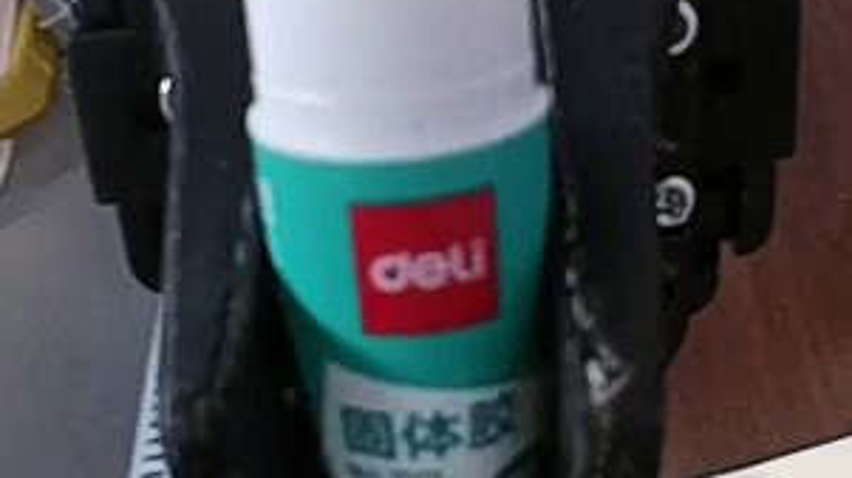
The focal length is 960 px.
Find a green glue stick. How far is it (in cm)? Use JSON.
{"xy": [403, 309], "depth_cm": 5.7}
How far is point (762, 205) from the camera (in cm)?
14.0
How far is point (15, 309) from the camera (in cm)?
66.5
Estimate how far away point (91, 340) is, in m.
0.607
